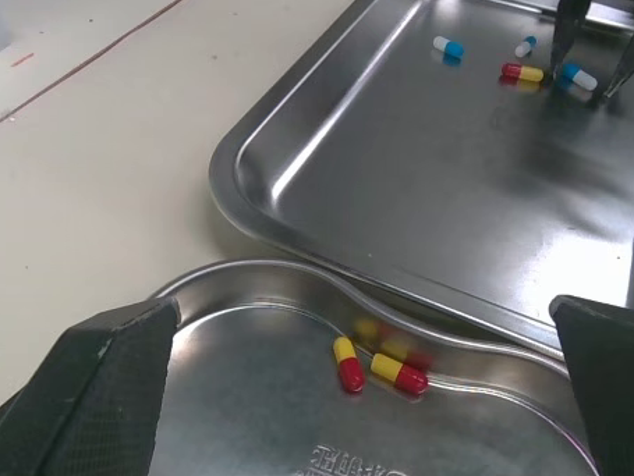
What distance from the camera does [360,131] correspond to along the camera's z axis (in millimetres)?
287

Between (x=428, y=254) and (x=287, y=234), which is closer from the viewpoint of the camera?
(x=287, y=234)

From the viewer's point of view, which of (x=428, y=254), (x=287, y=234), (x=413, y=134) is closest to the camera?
(x=287, y=234)

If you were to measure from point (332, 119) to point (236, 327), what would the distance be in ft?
0.446

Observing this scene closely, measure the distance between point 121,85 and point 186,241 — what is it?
12.5cm

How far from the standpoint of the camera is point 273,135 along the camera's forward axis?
0.255 meters

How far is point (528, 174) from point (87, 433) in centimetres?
24.8

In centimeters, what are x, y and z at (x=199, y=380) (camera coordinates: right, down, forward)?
(-4.1, 5.0, 19.1)

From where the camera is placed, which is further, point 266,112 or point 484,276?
point 266,112

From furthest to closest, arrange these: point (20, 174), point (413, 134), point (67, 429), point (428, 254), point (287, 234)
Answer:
point (413, 134), point (20, 174), point (428, 254), point (287, 234), point (67, 429)

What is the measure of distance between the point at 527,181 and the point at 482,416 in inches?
5.01

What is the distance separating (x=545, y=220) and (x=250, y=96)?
16.4 cm

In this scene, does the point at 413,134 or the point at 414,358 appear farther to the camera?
the point at 413,134

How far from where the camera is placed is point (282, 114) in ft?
0.857

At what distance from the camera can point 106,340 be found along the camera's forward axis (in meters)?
0.072

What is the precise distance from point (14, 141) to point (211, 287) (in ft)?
0.479

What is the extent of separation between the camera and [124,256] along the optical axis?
0.737 feet

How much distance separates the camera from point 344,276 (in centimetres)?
19.8

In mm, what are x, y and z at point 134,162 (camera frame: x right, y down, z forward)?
(-87, -36, 264)

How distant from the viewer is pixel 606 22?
1.188 ft

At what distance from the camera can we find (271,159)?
25.2 centimetres

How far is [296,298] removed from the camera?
0.207 metres

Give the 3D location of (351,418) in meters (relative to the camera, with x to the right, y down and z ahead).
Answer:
(0.012, 0.061, 0.184)
